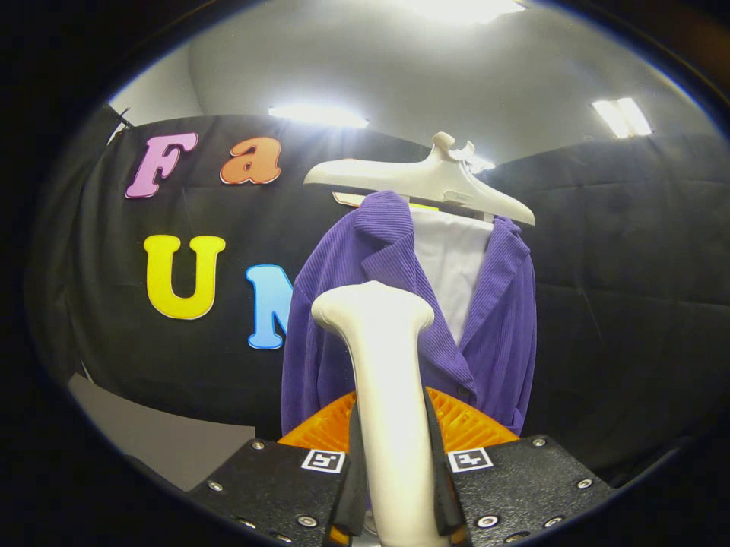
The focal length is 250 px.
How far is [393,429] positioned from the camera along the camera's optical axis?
9.0 cm

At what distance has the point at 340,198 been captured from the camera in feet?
2.838

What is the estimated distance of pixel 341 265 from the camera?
0.260 metres

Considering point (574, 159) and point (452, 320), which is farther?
point (574, 159)

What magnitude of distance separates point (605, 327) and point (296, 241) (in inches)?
39.96

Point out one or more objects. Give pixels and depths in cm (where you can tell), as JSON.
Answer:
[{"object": "white garment steamer", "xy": [382, 364], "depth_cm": 12.6}, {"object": "white shirt", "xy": [454, 262], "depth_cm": 29.9}, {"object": "white hanger", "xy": [427, 181]}, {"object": "purple corduroy jacket", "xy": [496, 334], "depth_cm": 29.2}, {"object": "pale floor strip", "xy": [145, 437]}, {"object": "black cloth wall", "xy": [648, 266]}]

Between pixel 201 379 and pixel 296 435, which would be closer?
pixel 296 435

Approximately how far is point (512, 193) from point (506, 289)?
0.828 meters

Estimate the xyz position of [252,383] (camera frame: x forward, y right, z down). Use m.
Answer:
(0.731, -0.406, 0.429)

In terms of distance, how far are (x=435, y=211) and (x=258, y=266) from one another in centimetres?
64.8

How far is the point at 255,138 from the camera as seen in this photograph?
2.504ft

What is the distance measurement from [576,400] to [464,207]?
0.738 metres

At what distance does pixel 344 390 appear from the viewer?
0.244 metres

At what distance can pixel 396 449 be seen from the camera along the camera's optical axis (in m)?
0.080

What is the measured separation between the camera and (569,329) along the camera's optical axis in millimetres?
546

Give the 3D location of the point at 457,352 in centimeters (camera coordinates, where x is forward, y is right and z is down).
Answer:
(26.8, 10.8, 10.9)

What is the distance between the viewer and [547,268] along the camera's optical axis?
66.5 centimetres

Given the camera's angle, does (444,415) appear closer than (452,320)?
Yes
